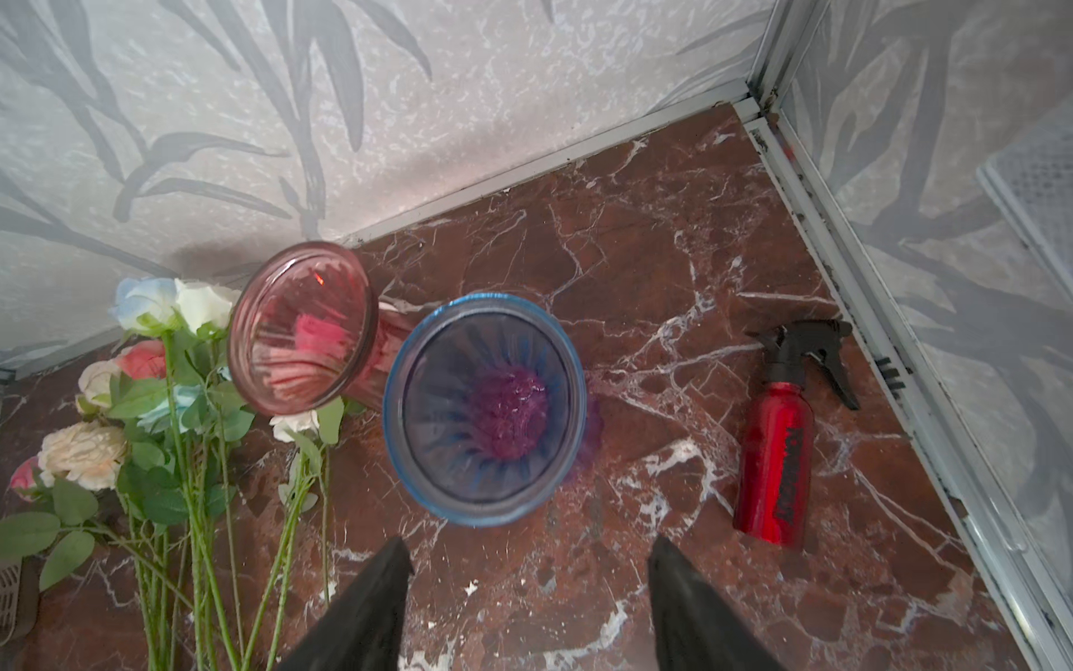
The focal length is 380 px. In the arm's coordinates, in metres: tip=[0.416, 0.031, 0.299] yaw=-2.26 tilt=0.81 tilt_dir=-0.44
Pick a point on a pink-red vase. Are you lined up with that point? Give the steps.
Pink-red vase: pixel (302, 331)
Going straight down, the gripper lands at: (592, 491)
Error right in the picture ≈ -0.170 m
Error up in the picture ≈ 0.101 m
Picture right, in the arm's axes = (cos(yaw), sin(yaw)) = (cos(-2.26), sin(-2.26)) = (-0.636, -0.772)
Picture up, in the arm's axes = (-sin(yaw), cos(yaw)) = (0.772, -0.636)
Move = error right × picture right + error up × picture up = -0.170 × (-0.636, -0.772) + 0.101 × (0.772, -0.636) = (0.186, 0.067) m
Goal = tip + move = (0.416, 0.031) + (0.186, 0.067) = (0.602, 0.098) m
Length of the move = √(0.186² + 0.067²) = 0.198 m
Lined up (within 0.02 m)? 0.198 ≥ 0.02, so no
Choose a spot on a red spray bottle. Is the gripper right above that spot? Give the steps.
Red spray bottle: pixel (774, 458)
Going straight down, the gripper lands at: (592, 491)
Error right in the picture ≈ 0.146 m
Error up in the picture ≈ 0.026 m
Picture right, in the arm's axes = (cos(yaw), sin(yaw)) = (cos(-2.26), sin(-2.26)) = (-0.636, -0.772)
Picture up, in the arm's axes = (-sin(yaw), cos(yaw)) = (0.772, -0.636)
Move = error right × picture right + error up × picture up = 0.146 × (-0.636, -0.772) + 0.026 × (0.772, -0.636) = (-0.073, -0.129) m
Goal = tip + move = (0.416, 0.031) + (-0.073, -0.129) = (0.343, -0.098) m
Length of the move = √((-0.073)² + (-0.129)²) = 0.148 m
Lined up (within 0.02 m)? 0.148 ≥ 0.02, so no
